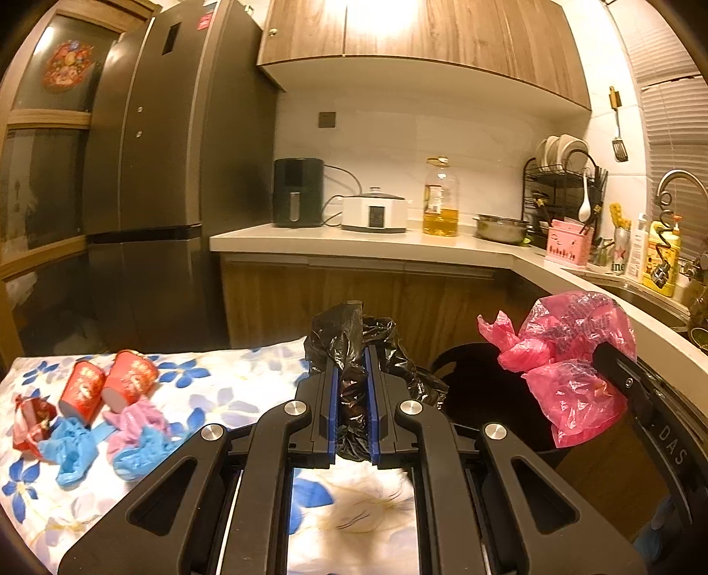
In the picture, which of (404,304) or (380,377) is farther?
(404,304)

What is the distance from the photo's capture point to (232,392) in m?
0.356

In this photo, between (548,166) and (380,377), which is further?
(548,166)

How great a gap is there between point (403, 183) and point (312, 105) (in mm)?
628

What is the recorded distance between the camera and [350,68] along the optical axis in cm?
88.2

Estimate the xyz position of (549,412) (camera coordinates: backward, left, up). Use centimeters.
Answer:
(-11.7, -11.6, -7.2)

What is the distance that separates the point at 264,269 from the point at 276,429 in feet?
2.726

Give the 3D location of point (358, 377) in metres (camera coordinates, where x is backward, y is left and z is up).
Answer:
(-0.100, -0.002, -0.033)

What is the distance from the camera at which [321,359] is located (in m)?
0.113

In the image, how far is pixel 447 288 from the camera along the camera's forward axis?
2.661ft

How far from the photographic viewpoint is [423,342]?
871 mm

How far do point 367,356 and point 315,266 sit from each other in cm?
73.8

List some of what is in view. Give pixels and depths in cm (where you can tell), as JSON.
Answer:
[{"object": "oil bottle", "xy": [440, 199], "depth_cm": 103.5}, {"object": "red wrapper", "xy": [31, 420]}, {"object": "dish rack", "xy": [562, 190]}, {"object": "pink bag", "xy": [571, 350], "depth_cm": 12.7}, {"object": "flowered tablecloth", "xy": [230, 389], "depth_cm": 36.3}, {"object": "air fryer", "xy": [297, 193], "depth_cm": 102.9}]

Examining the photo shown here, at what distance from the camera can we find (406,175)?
1222 millimetres

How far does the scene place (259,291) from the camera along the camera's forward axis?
87.3 cm

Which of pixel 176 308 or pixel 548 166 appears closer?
pixel 176 308

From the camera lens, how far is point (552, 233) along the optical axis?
0.696 meters

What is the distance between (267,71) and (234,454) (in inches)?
52.38
